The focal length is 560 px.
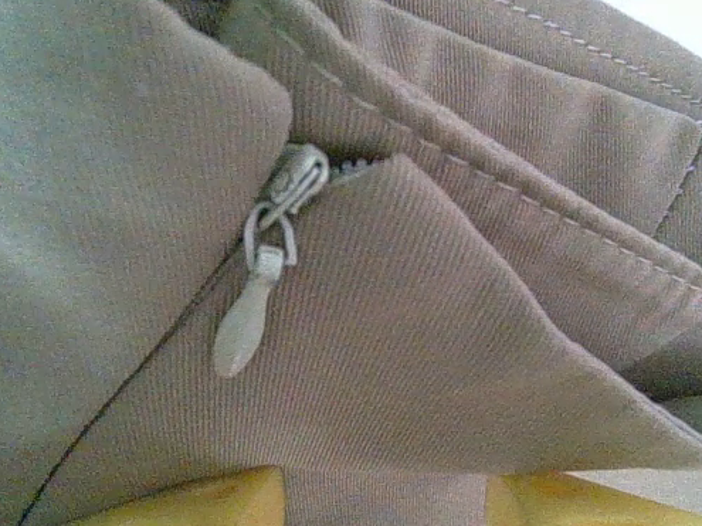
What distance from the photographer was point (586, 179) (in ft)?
0.300

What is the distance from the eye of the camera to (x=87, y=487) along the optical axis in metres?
0.074

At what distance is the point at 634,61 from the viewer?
0.302 feet

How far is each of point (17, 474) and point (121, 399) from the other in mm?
17

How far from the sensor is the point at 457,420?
8.1cm

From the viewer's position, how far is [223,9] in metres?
0.064

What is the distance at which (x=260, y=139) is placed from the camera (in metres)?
0.059

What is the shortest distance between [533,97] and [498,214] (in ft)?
0.075

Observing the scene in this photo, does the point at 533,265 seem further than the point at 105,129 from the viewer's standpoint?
Yes

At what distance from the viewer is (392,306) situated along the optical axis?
6.8 cm

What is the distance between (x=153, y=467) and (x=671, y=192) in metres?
0.097

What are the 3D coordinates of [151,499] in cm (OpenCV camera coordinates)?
(-2.7, 3.2, 7.5)

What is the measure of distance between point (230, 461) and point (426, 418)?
0.095ft

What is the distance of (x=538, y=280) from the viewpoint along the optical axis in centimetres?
8.2

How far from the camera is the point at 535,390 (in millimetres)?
76

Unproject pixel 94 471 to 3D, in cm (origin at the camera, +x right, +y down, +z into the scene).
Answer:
(-3.3, 2.7, 7.3)

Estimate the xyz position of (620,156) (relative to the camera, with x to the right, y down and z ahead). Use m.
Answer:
(0.046, -0.018, 0.092)

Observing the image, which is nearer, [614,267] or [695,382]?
[614,267]

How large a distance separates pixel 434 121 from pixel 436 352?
0.029 meters

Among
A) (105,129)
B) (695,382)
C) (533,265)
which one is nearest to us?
(105,129)

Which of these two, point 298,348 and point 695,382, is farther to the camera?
point 695,382

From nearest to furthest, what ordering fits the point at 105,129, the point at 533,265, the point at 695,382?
the point at 105,129, the point at 533,265, the point at 695,382

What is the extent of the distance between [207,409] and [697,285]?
79 millimetres
